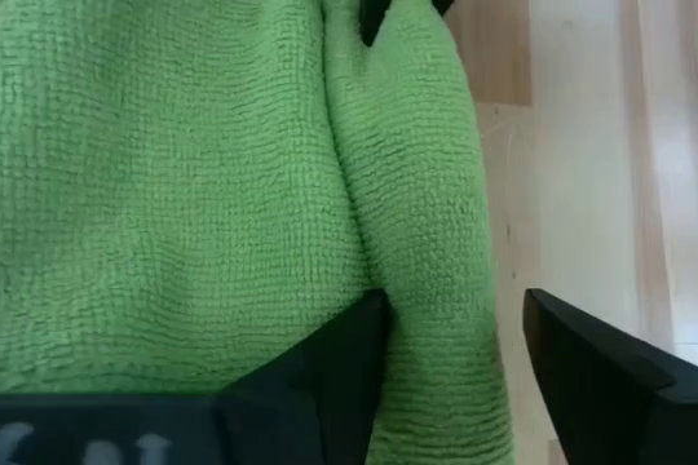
The lateral move that lines the hand up with the green towel seen at (241, 168) is 5.7cm left.
Projected onto the approach axis, the distance from the fingertips to the green towel seen at (241, 168) comes to 1.7cm.
Viewed through the wrist-mounted camera, the green towel seen at (241, 168) is displaced vertically from the gripper's boresight by 3.4cm up.
